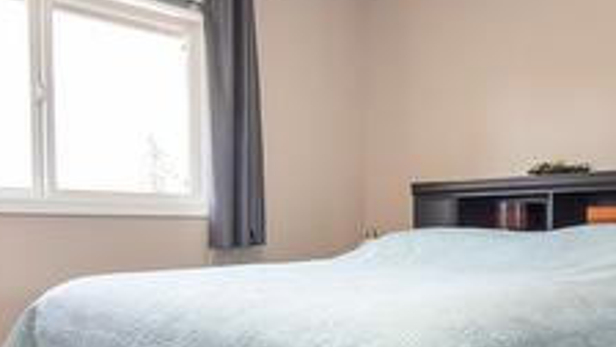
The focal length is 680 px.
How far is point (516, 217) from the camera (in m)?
3.25
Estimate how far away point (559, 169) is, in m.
3.17
